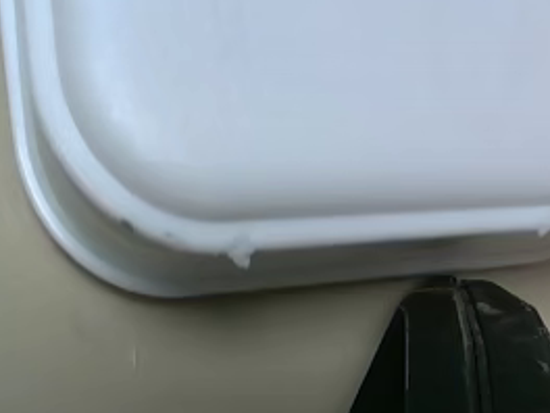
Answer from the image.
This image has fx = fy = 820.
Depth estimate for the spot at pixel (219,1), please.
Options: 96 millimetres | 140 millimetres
96 millimetres
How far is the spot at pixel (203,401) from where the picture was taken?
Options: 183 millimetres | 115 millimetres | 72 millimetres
115 millimetres
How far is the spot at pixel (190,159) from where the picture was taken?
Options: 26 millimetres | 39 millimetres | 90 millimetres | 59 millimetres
90 millimetres
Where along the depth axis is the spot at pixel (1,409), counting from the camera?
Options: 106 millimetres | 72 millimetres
106 millimetres
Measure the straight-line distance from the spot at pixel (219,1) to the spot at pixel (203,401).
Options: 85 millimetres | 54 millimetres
54 millimetres
